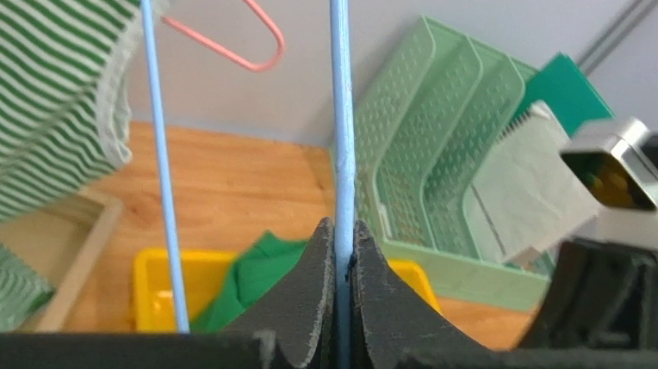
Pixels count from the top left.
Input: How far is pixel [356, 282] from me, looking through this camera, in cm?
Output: ~10.5 centimetres
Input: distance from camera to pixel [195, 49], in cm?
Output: ~71.2 centimetres
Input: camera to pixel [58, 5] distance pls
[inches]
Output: ~12.5 inches
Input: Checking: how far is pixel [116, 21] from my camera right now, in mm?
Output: ~325 millimetres
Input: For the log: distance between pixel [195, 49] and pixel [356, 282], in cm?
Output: ~66.0 centimetres
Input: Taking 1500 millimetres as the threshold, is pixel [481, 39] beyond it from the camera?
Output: no
